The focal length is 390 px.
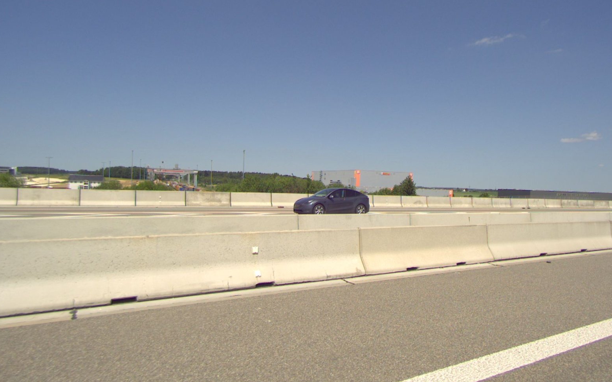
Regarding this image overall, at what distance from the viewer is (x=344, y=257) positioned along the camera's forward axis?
6920 mm

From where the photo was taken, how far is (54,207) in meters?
21.4

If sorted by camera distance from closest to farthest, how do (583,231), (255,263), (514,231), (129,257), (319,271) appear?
(129,257), (255,263), (319,271), (514,231), (583,231)

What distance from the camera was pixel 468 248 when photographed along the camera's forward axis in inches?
341

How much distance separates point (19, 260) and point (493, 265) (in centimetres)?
814

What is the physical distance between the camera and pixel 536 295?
18.9 feet

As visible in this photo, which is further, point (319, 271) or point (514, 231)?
point (514, 231)

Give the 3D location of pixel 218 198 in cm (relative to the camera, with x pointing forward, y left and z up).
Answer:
(3077, 697, -58)

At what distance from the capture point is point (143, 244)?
526 cm

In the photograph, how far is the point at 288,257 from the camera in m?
6.38

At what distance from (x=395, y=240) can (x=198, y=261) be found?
392 centimetres

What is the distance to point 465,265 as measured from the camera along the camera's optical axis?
8029 mm

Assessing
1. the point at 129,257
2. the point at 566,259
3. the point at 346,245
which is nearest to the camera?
the point at 129,257

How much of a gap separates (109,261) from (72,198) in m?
25.1

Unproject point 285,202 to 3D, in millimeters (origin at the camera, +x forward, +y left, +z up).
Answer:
(33302, 1777, -930)

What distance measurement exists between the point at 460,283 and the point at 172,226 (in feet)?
17.9

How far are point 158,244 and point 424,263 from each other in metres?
5.10

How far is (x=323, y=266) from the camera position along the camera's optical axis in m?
6.60

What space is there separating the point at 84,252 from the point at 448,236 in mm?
6895

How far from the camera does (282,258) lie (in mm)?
6351

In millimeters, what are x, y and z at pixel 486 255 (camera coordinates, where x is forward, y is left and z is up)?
(8802, -4089, -1411)

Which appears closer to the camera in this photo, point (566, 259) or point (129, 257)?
point (129, 257)
